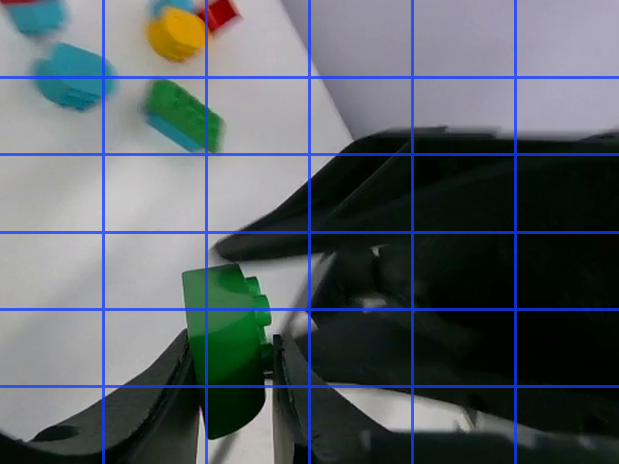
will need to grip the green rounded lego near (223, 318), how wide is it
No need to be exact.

About 2 centimeters

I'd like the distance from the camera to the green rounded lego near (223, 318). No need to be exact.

About 13 centimeters

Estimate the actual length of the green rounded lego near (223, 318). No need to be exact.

About 5 centimeters

